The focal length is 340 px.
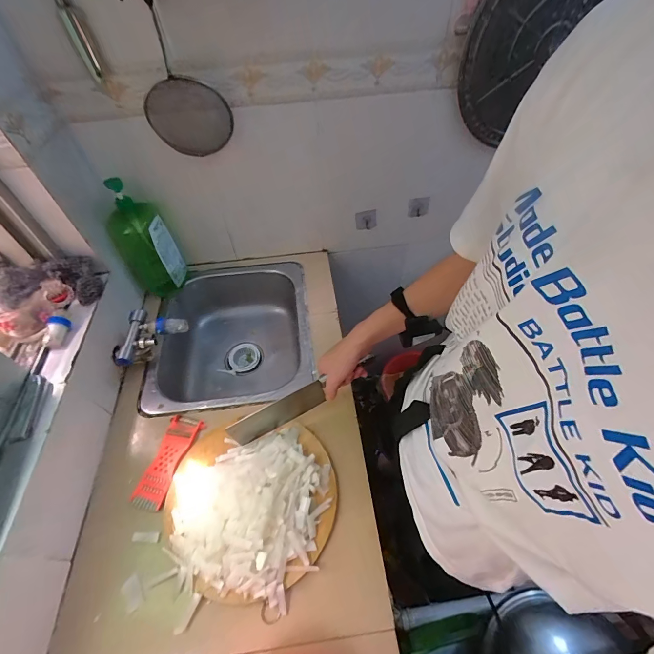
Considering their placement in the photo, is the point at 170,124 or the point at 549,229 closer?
the point at 549,229

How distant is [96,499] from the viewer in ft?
2.073

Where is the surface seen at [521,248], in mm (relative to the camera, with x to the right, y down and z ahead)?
(141, -57, 247)

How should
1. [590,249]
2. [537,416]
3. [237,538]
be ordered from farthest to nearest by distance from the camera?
1. [237,538]
2. [537,416]
3. [590,249]

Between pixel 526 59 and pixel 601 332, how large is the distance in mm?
725

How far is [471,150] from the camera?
2.613ft

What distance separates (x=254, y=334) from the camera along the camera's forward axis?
3.287 feet

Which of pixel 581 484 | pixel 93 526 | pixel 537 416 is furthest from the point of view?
pixel 93 526

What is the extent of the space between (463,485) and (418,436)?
130mm

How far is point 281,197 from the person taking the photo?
3.278ft

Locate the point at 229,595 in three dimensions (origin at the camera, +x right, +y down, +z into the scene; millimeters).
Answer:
(-144, 398, 505)

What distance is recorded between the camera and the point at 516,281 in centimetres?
25.4

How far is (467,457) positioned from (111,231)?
2.588 ft

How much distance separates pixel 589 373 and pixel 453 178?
0.767m

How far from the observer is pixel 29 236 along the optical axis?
641 millimetres

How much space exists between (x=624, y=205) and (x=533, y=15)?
674mm

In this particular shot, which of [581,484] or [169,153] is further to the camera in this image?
[169,153]

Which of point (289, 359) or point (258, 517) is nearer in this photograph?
point (258, 517)

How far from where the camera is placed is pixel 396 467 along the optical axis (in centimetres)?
128.1

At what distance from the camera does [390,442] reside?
132.9cm

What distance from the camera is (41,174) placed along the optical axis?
0.592m

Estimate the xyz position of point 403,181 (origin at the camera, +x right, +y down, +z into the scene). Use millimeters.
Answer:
(191, -361, 847)

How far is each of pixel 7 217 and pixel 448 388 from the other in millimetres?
786
